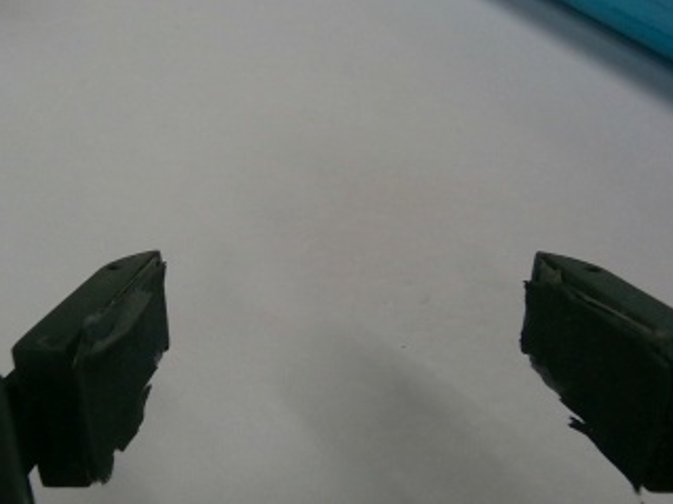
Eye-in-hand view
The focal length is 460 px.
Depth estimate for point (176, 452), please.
130 mm.

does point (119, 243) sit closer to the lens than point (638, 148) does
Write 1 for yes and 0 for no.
1

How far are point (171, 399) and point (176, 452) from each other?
15 mm.

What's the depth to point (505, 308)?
158 mm.

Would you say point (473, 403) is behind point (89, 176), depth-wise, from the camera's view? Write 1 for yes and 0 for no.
0

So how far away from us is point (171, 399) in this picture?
137 mm.

